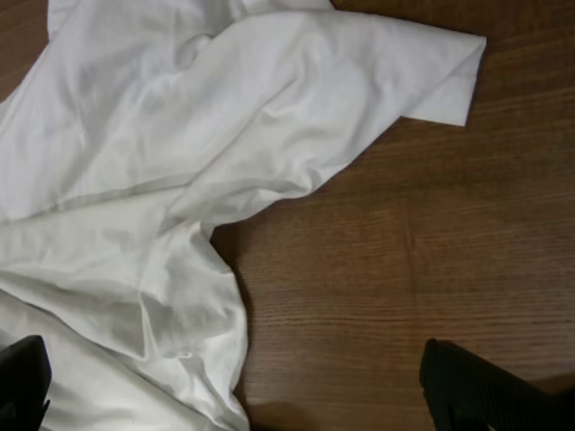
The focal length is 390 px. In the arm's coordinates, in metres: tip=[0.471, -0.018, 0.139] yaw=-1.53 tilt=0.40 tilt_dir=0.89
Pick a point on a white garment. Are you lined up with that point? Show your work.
White garment: at (194, 107)
Where the gripper would land: (319, 231)
Offset right in the image ≈ -0.082 m
Offset up in the image ≈ 0.075 m
Image right, in the arm's axes = (cos(yaw), sin(yaw)) = (cos(-1.53), sin(-1.53)) = (0.041, -0.999)
Image up, in the arm's axes = (-sin(yaw), cos(yaw)) = (0.999, 0.041)
Move = offset right × image right + offset up × image up = -0.082 × (0.041, -0.999) + 0.075 × (0.999, 0.041) = (0.072, 0.085) m
Goal = tip + move = (0.471, -0.018) + (0.072, 0.085) = (0.543, 0.067) m
Distance to move = √(0.072² + 0.085²) = 0.111 m
Lined up (within 0.02 m)? 0.111 ≥ 0.02, so no
